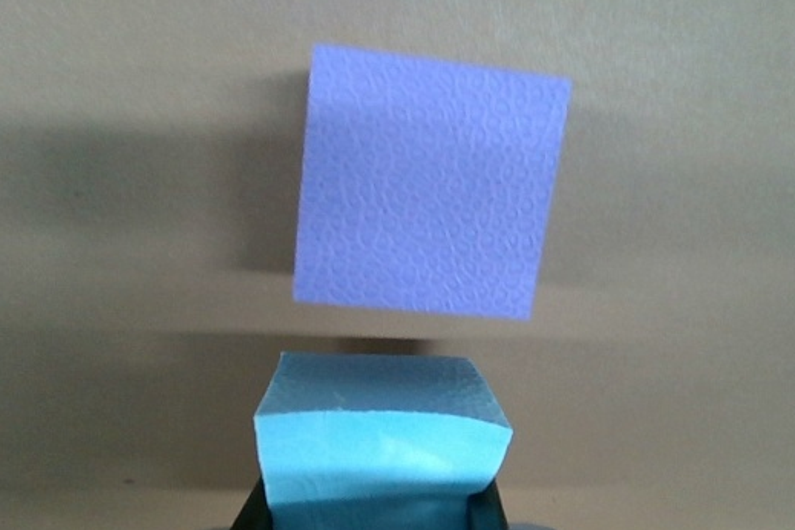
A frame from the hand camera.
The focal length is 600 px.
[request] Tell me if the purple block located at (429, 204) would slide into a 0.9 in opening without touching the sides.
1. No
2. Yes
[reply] 1.
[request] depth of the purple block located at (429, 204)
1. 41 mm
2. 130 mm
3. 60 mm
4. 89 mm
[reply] 2.
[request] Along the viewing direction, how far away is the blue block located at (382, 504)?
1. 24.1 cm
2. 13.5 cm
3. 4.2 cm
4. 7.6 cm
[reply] 2.
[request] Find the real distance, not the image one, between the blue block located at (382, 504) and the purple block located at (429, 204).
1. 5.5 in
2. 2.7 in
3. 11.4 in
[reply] 2.
